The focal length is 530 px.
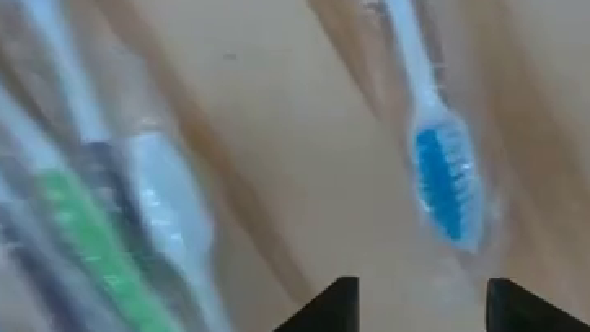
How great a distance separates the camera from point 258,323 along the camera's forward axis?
0.470ft

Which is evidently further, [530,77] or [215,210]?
[215,210]

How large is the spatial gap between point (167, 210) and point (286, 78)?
42 mm

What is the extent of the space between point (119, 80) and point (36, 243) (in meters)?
0.046

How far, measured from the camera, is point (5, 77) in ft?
0.457

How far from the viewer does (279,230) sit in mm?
135

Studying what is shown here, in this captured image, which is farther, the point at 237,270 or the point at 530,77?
the point at 237,270

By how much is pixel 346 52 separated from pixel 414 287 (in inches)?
2.37

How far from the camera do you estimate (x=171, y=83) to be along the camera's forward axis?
0.133m

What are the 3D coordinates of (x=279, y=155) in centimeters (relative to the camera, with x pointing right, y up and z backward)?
(-0.3, 0.2, -13.1)

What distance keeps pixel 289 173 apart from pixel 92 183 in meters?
0.048

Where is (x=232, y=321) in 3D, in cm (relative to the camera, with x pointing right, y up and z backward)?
(-1.7, -4.2, -14.5)

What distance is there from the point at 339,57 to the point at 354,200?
0.034m

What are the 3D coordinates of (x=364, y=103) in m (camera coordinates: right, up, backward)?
(0.016, 0.014, -0.123)

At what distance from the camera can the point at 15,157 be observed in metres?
0.139

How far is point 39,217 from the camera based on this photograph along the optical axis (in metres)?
0.139

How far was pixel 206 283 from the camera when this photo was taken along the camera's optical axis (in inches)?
5.25

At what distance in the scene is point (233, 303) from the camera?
0.143 metres

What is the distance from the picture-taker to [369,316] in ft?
0.444

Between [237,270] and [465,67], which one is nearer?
[465,67]

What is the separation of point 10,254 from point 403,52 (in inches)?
4.28
